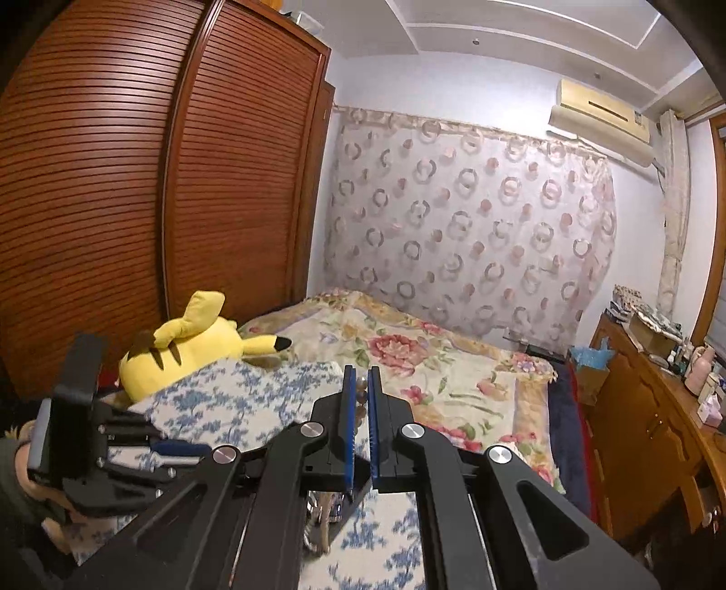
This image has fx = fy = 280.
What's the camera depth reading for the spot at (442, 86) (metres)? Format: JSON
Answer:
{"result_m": 1.61}
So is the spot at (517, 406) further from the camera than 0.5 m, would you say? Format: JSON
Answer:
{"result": true}
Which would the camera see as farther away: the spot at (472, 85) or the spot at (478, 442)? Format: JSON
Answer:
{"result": "spot at (472, 85)"}
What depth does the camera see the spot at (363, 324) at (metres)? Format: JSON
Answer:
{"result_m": 1.39}
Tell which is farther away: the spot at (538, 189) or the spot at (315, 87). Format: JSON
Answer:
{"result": "spot at (538, 189)"}
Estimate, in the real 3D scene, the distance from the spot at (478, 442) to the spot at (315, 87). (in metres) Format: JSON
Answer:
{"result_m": 1.66}
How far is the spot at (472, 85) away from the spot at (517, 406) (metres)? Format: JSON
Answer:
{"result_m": 2.18}
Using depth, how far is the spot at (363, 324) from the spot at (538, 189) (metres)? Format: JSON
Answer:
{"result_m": 1.55}
